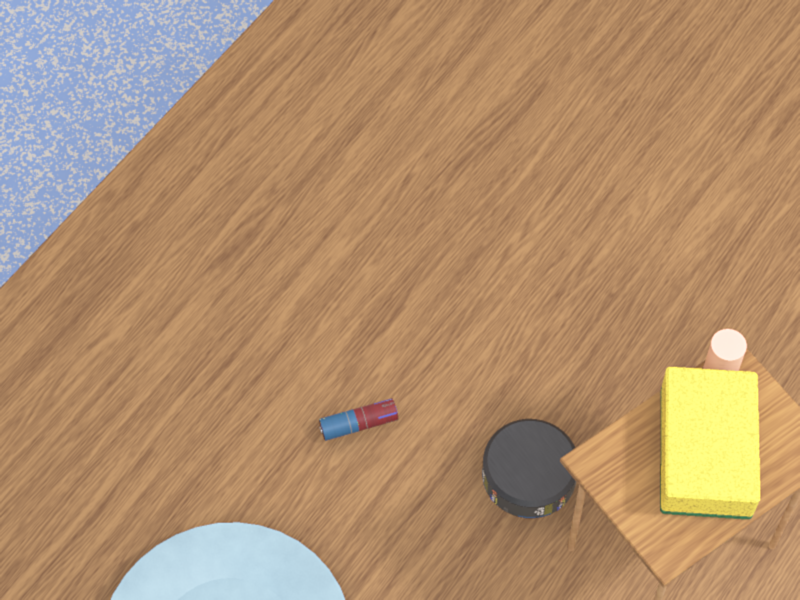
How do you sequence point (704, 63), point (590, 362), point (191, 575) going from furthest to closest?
point (704, 63) → point (590, 362) → point (191, 575)

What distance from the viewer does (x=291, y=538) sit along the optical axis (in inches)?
61.36

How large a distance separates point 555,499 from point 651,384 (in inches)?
6.37

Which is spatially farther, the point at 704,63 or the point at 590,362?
the point at 704,63

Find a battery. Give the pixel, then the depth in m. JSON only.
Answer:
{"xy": [358, 419], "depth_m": 1.610}

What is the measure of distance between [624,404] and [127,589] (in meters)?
0.48

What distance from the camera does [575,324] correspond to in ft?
5.50

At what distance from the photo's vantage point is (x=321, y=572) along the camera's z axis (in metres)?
1.54

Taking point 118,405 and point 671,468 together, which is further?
point 118,405

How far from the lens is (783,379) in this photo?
164.5 cm

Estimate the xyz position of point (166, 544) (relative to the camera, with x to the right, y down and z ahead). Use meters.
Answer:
(-0.205, 0.214, 1.558)

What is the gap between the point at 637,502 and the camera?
4.509ft

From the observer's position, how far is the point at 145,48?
9.304 ft

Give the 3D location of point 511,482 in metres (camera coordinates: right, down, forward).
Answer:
(0.098, 0.160, 1.562)

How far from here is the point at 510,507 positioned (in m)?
1.57

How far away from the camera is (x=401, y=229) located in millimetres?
1727

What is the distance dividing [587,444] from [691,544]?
11.2 centimetres

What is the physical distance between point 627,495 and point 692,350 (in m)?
0.32

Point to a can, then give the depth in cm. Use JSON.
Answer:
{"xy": [528, 468], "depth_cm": 156.8}
